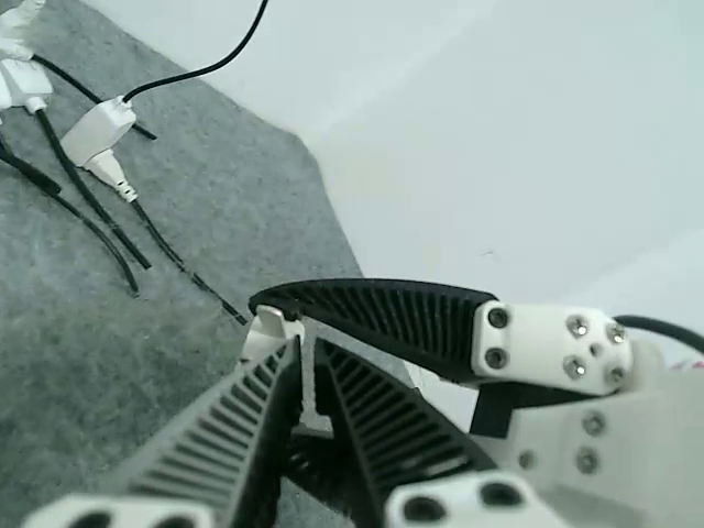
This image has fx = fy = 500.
**Question:** Hey, which is nearer the camera, pixel (257, 198) or pixel (90, 128)?
[A] pixel (90, 128) [B] pixel (257, 198)
**Answer:** A

**Question:** does the camera sit more than 100 cm from pixel (680, 295)
[A] Yes [B] No
**Answer:** B

**Question:** Report the depth value at pixel (154, 483).
[A] 3.6 cm [B] 7.3 cm
**Answer:** B

**Question:** Measure how much further back pixel (2, 63) is relative to pixel (513, 443).
[A] 29.1 cm [B] 16.4 cm [C] 5.2 cm [D] 9.2 cm
**Answer:** B

**Question:** I want to know how far pixel (674, 109) is from the camera.
[A] 32.2 cm [B] 60.7 cm
**Answer:** B

